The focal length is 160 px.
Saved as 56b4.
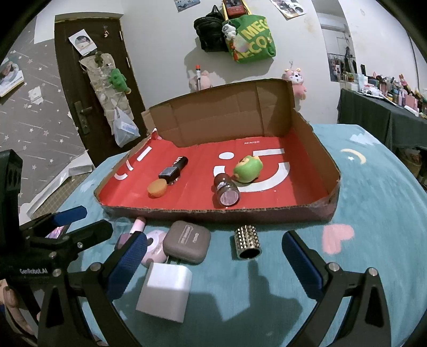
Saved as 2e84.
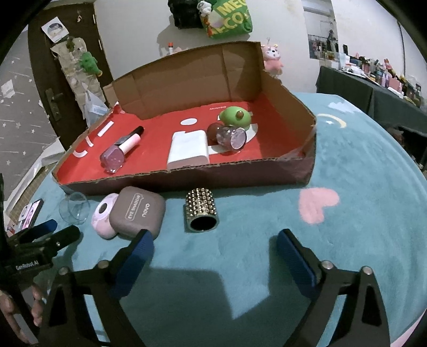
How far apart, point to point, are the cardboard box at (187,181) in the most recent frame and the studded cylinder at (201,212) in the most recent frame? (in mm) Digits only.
40

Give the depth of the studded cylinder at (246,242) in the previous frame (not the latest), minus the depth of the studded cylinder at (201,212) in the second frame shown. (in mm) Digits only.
30

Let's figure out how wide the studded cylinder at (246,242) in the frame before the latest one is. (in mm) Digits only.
24

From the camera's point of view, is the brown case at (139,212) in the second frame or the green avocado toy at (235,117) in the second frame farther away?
green avocado toy

